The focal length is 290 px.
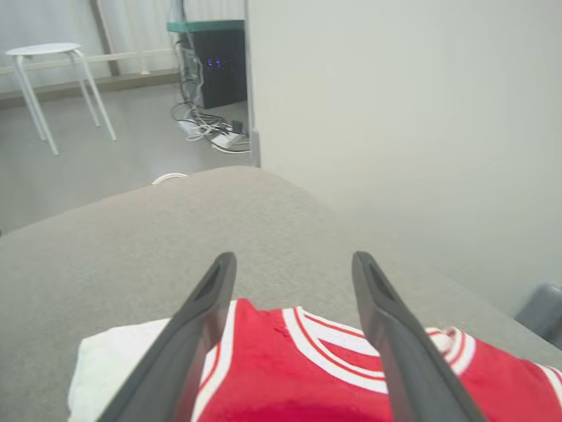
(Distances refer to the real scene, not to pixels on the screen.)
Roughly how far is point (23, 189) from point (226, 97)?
142.5 cm

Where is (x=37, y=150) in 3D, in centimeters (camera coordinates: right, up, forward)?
(-140.7, 34.7, 169.9)

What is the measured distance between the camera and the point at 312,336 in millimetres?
238

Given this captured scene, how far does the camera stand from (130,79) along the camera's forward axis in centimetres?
273.7

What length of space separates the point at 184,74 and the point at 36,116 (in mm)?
934

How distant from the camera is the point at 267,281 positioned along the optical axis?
302 millimetres

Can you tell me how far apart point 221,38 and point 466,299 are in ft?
7.21

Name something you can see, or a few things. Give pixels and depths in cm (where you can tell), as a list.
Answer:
- white stool (47, 49)
- striped collar (321, 349): 22.9 cm

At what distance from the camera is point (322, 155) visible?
2.826ft

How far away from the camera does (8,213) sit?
3.936 ft

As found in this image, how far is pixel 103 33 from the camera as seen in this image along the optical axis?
2589 millimetres

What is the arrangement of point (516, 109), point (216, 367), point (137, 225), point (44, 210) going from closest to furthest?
point (216, 367) < point (137, 225) < point (516, 109) < point (44, 210)

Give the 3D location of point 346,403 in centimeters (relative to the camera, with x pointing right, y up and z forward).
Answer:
(4.5, -13.3, 18.8)

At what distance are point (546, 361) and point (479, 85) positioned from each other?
17.06 inches

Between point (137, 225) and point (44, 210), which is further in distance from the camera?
point (44, 210)

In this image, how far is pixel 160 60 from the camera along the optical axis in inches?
114.59

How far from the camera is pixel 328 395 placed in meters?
0.19

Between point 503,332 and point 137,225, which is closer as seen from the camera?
point 503,332
